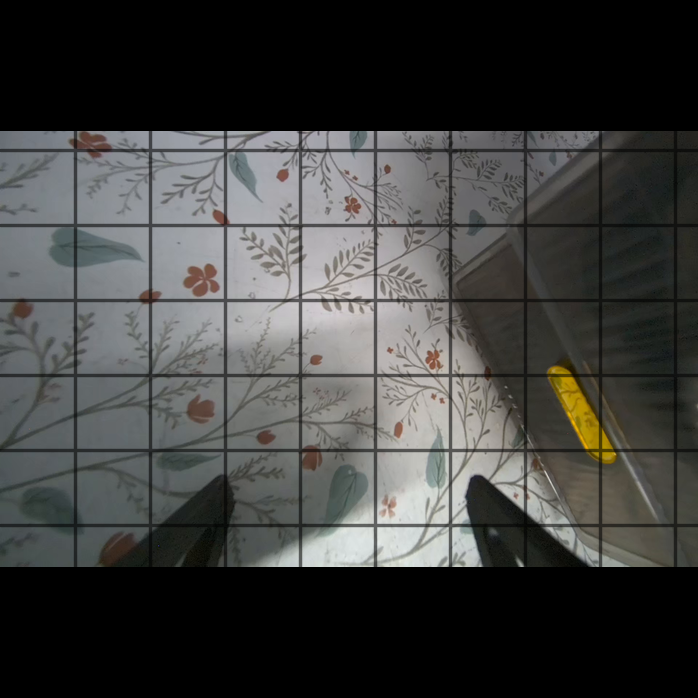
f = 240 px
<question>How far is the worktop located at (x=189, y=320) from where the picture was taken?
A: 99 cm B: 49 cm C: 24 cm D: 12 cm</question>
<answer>D</answer>
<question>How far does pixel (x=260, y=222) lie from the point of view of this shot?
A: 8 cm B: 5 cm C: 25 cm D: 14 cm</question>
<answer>D</answer>
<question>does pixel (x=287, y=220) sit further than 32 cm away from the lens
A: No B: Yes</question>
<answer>A</answer>
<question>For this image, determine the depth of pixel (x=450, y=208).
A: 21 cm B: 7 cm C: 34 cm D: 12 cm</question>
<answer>A</answer>
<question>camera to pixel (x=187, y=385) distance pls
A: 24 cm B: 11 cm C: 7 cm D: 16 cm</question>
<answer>B</answer>
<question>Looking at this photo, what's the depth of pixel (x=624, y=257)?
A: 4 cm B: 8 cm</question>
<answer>B</answer>
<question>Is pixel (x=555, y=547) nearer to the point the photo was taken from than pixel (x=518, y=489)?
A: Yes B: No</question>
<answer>A</answer>
